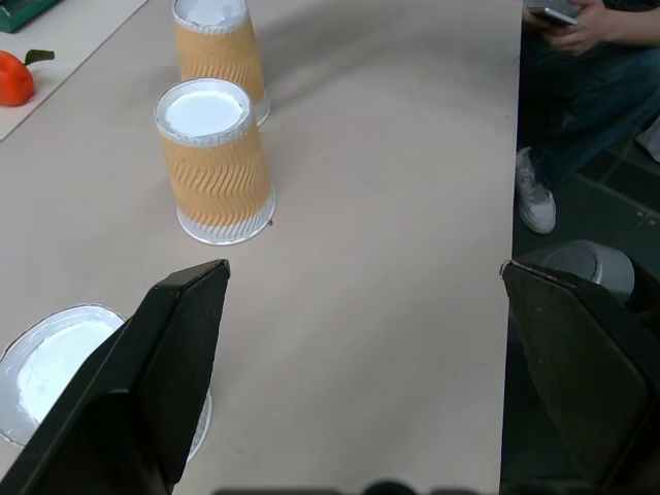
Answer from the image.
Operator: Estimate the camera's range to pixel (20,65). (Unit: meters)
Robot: Approx. 0.331 meters.
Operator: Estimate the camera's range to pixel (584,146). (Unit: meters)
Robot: Approx. 1.087 meters.
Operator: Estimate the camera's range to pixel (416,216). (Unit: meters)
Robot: Approx. 0.301 meters.
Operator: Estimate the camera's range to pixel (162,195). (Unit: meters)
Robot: Approx. 0.299 meters.
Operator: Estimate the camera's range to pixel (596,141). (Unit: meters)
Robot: Approx. 1.066 meters.
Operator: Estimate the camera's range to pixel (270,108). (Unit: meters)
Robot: Approx. 0.356 meters.
